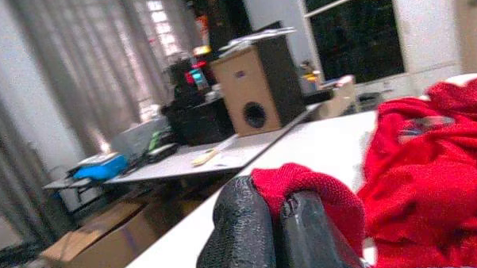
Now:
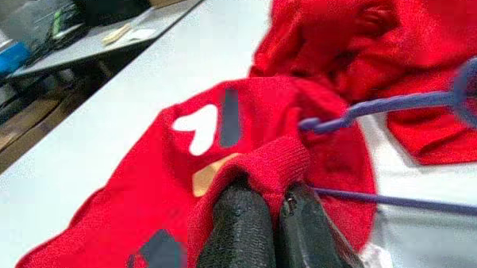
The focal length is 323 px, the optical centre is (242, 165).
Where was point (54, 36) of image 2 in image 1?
[149, 152]
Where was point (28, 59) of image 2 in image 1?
[125, 169]
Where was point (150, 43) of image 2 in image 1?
[235, 171]
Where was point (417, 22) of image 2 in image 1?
out of view
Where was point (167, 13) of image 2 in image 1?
[251, 142]
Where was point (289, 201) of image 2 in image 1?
on the gripper
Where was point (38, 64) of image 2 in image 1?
[132, 175]
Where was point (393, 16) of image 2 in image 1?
out of view
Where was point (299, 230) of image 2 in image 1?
on the gripper
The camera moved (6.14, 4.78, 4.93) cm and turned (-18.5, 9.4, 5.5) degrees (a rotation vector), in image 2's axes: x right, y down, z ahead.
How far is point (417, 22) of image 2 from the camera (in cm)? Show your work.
Same point in image 1: out of view, so can't triangulate
Estimated depth ≈ 27.9 cm
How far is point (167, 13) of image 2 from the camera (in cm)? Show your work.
Same point in image 1: (251, 142)
Lens distortion: small
Without the rotation = (251, 142) rotated by (18.5, -9.4, -5.5) degrees = (188, 32)
Disparity in x = 188 - 167 = 21 px
Pixels from centre = 188 - 242 = -54 px
Depth = (focal length * move right - pixels from centre * move ahead) / disparity = (323 * 6.14 - (-54) * 4.93) / 21 = (1983.22 - (-266.22)) / 21 = 2249.44 / 21 = 107.1 cm
